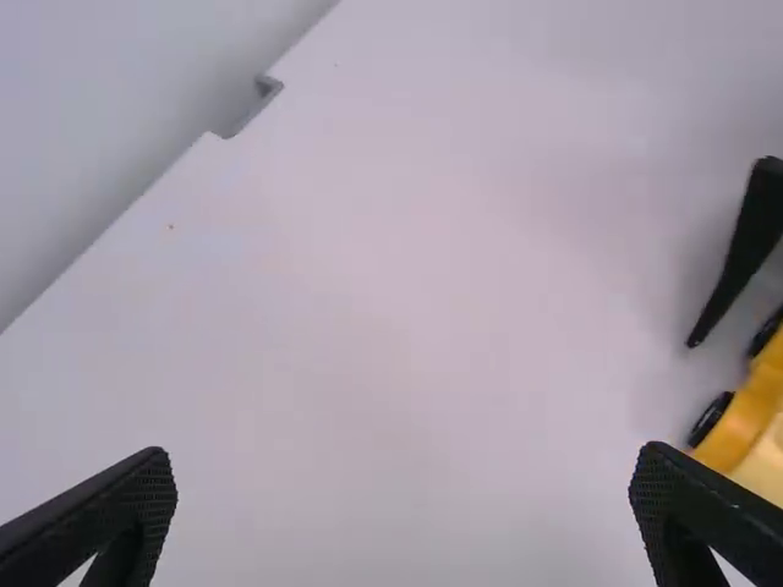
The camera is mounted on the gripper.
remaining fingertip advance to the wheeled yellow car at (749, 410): 0.066 metres
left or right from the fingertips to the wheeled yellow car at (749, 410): Right
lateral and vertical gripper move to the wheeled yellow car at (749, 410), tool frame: Right by 0.126 metres, then down by 0.040 metres
